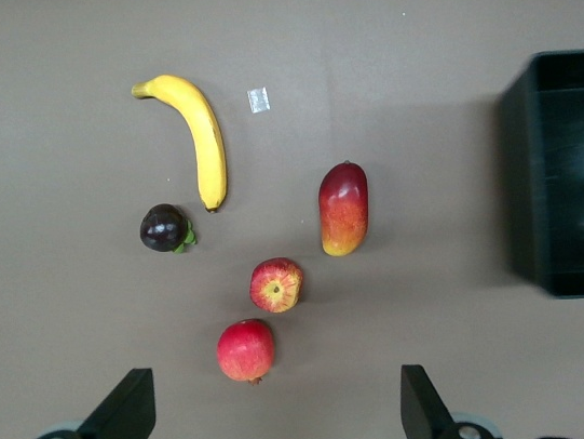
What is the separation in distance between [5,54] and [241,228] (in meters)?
0.383

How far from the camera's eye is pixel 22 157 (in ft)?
1.901

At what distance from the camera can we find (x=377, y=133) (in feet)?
1.790

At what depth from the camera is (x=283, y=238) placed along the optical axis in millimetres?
577

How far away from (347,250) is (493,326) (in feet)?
0.807

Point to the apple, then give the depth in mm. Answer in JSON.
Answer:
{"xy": [276, 284], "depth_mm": 532}

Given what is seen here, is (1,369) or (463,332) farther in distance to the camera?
(1,369)

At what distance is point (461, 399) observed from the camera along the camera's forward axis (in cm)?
60.0

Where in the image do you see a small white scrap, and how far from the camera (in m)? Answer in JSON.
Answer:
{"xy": [258, 100], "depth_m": 0.548}

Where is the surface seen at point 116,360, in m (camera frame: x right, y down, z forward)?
(-0.259, 0.207, 0.622)

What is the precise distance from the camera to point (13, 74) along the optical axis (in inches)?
22.10

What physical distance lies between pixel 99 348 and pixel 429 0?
2.156 feet

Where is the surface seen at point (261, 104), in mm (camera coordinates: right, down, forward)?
(-39, -150, 549)

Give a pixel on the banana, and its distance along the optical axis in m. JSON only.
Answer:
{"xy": [205, 137], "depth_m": 0.528}

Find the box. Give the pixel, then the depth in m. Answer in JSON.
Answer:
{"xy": [518, 171], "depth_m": 0.495}

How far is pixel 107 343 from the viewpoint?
0.618 m

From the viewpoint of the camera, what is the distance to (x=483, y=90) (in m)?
0.528

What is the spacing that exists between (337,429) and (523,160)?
1.492 ft

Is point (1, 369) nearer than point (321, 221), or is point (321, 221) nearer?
point (321, 221)

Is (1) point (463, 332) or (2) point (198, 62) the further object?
(1) point (463, 332)

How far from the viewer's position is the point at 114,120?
1.850 feet
